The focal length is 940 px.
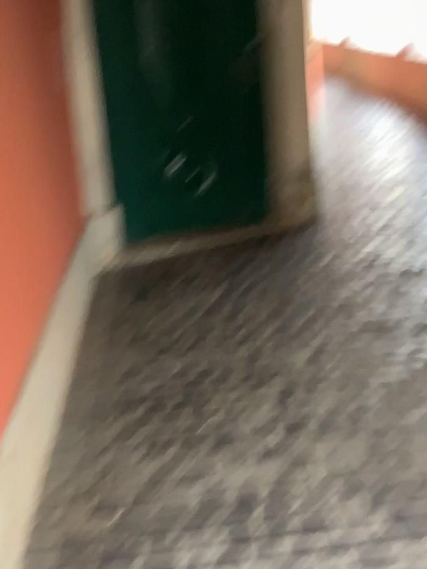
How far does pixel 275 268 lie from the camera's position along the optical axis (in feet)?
16.0

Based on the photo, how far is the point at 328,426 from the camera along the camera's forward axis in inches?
124

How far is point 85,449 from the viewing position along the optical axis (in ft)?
10.4

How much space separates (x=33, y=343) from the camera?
3.29m

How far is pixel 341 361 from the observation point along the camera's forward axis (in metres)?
3.67

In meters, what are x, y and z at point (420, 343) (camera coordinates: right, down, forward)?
(0.83, 0.24, 3.75)

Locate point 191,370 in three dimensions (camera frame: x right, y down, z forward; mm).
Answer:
(-84, 334, 3728)

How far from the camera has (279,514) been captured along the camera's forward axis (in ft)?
8.77

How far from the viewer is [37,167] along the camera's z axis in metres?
3.75

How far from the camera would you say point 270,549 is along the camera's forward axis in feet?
8.25

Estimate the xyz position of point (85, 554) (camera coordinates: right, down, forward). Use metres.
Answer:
(-0.34, 0.72, 2.59)

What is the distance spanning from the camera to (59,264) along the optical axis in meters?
4.31
